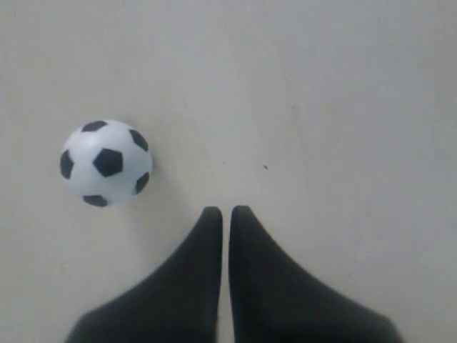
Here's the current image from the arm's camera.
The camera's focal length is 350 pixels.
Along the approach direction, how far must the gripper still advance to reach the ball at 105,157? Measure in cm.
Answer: Looks like 2.1 cm.
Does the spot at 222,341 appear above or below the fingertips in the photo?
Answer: The spot at 222,341 appears below the fingertips in the photo.
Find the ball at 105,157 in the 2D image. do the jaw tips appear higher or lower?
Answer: In the 2D image, the jaw tips appear lower than the ball at 105,157.
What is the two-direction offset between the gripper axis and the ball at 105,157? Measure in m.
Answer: Shift 0.047 m left and 0.025 m up.
